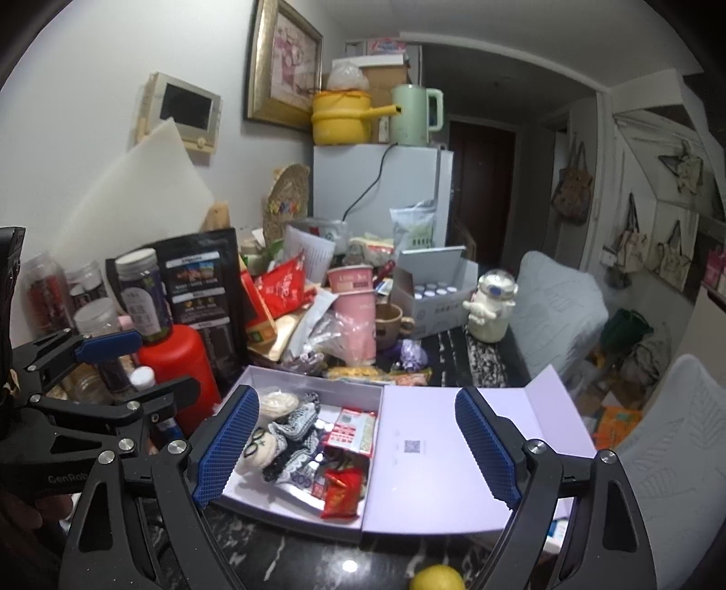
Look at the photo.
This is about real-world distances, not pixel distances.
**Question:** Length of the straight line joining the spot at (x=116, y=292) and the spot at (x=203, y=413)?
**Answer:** About 23.9 cm

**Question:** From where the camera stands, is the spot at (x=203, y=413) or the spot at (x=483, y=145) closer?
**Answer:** The spot at (x=203, y=413)

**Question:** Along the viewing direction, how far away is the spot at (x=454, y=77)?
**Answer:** About 165.5 cm

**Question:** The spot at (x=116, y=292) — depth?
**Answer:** About 32.1 cm

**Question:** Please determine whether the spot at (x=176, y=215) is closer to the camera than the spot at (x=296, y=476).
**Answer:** No

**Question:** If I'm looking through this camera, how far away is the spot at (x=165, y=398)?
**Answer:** About 11.4 cm

